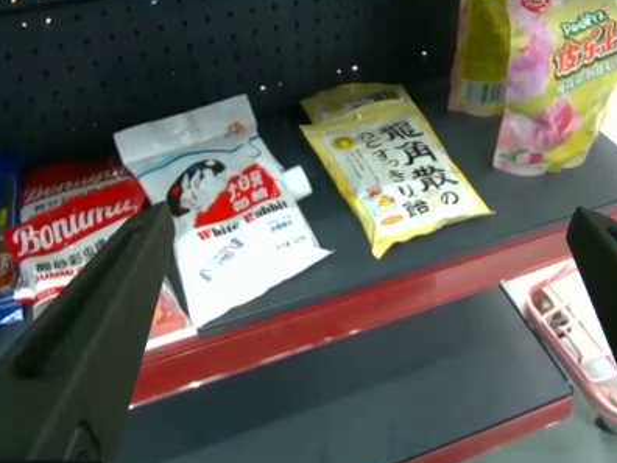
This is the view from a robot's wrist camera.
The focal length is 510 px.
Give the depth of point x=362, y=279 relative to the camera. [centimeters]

45.8 centimeters.

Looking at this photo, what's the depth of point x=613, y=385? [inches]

31.3 inches.

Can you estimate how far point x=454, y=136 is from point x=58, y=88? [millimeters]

427 millimeters.

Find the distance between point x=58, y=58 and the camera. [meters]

0.514 meters.

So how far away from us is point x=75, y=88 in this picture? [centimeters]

53.8 centimeters.

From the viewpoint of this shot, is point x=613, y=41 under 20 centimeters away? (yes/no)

No.

